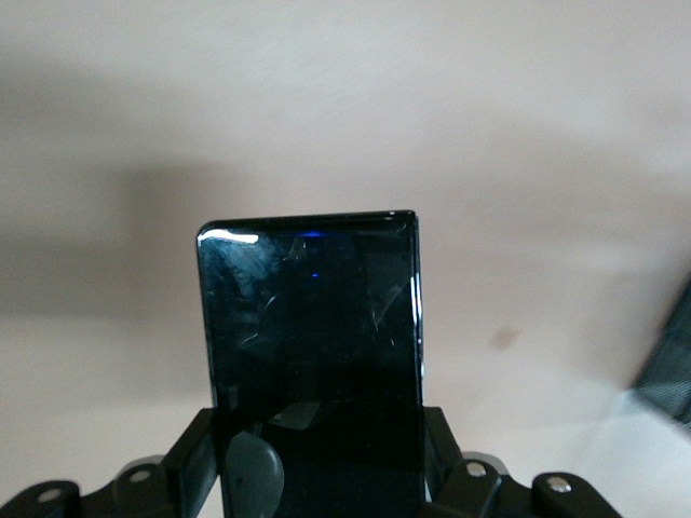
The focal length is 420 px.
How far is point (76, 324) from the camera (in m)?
0.253
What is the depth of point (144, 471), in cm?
11.2
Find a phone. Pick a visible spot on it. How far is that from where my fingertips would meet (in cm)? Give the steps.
Where the fingertips would meet: at (322, 421), depth ~ 16.4 cm
Phone: at (310, 297), depth ~ 13.2 cm
Ahead = object depth - fingertip depth = 13.2 - 16.4 = -3.2 cm
Right of the fingertips ~ -0.2 cm
Down from the fingertips ~ -5.2 cm
Total distance = sqrt(ahead**2 + right**2 + down**2) = sqrt((-3.2)**2 + (-0.2)**2 + (-5.2)**2) = 6.1 cm
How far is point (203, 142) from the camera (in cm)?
24.3
